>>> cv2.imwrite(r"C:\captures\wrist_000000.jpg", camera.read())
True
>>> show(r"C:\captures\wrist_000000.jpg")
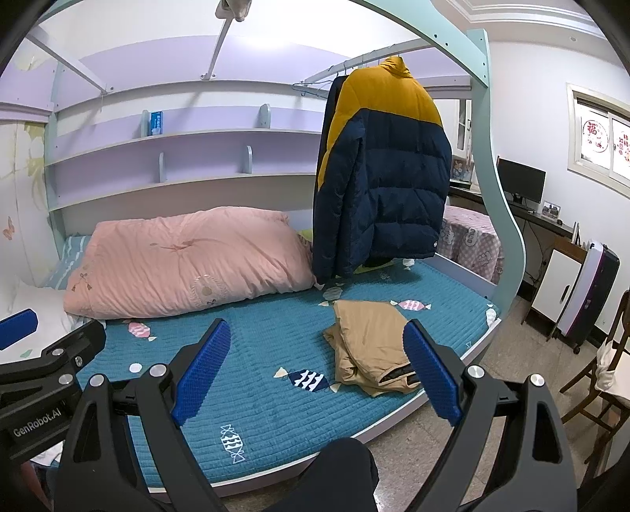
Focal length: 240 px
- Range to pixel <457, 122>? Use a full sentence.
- Relative to the camera, pixel <457, 122> sits at a depth of 65.9 in.
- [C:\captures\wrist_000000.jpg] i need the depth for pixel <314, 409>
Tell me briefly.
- The range from the camera to pixel <314, 409> is 18.9 in.
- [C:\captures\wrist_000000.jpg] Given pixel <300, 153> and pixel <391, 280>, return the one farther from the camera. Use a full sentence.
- Depth comparison of pixel <300, 153> and pixel <391, 280>: the farther is pixel <300, 153>.
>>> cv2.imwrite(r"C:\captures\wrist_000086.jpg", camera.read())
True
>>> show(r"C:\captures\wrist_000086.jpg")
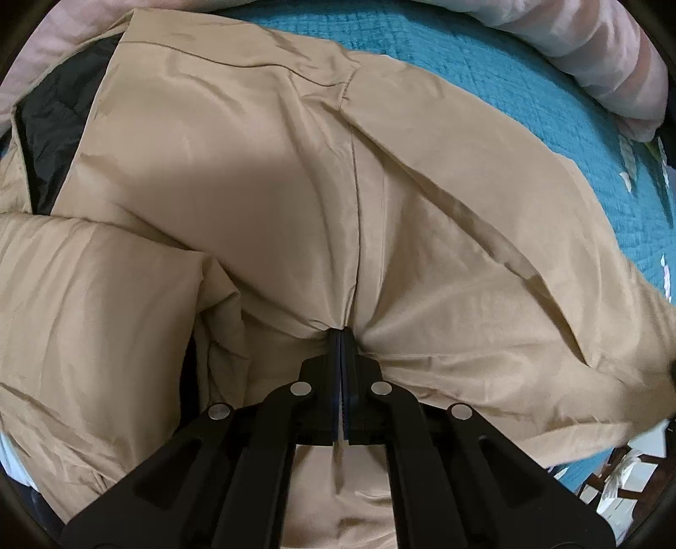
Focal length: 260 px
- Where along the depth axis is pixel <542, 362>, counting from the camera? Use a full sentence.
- The estimated depth of pixel <542, 362> from the camera is 4.6 in.
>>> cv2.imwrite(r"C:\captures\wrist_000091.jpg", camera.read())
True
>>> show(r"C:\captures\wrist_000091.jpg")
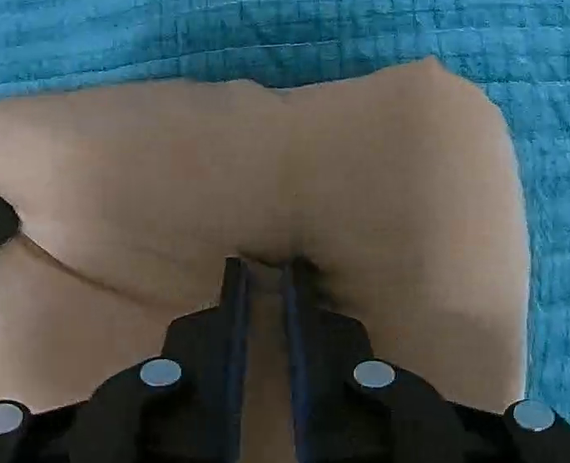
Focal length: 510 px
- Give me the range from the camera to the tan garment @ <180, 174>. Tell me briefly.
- The depth of the tan garment @ <180, 174> is 5.0 in.
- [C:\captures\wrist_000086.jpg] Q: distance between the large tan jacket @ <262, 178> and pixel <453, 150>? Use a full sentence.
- In the real scene, the large tan jacket @ <262, 178> and pixel <453, 150> are separated by 3.7 in, point to point.
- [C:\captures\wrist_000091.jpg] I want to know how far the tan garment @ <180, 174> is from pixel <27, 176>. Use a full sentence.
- The distance from the tan garment @ <180, 174> to pixel <27, 176> is 2.1 in.
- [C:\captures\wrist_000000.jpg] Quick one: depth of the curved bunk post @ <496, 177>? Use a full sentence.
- The curved bunk post @ <496, 177> has a depth from the camera of 29.0 in.
